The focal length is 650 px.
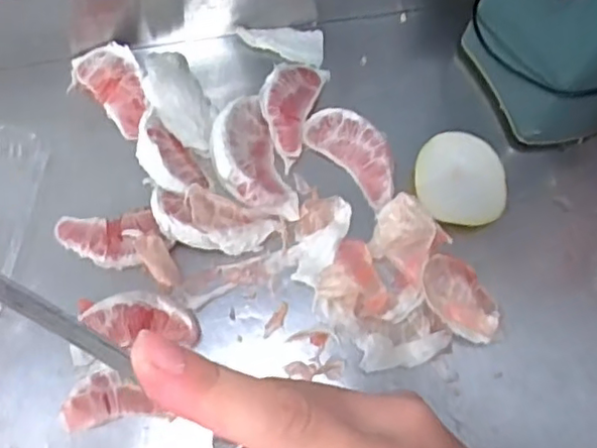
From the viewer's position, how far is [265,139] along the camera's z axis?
1.845ft

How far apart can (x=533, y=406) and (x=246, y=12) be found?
420 millimetres

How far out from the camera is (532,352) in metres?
0.526

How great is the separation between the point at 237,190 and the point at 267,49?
0.147 m

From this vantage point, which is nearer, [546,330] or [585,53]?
[585,53]

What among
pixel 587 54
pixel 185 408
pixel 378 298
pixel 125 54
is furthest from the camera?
pixel 125 54

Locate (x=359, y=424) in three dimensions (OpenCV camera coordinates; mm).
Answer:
(19, 61, 197)

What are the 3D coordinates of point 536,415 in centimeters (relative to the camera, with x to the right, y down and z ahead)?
(19.2, 15.4, 51.6)

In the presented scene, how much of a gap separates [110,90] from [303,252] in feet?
0.731

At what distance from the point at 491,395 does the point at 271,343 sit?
18.3 centimetres

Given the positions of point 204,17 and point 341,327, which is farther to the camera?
point 204,17

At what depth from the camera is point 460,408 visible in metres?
0.515

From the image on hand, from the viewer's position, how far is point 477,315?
0.524 metres

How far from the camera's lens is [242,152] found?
0.545m

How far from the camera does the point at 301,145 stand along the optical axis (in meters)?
0.564

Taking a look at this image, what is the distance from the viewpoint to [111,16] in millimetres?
584

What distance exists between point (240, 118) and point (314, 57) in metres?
0.100

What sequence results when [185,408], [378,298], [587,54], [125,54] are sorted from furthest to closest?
1. [125,54]
2. [378,298]
3. [587,54]
4. [185,408]

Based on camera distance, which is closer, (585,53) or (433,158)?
(585,53)

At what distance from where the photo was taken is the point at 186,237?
20.70 inches

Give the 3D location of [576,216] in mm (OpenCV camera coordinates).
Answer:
(247, -7, 569)

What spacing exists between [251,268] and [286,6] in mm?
243

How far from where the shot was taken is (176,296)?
21.08 inches
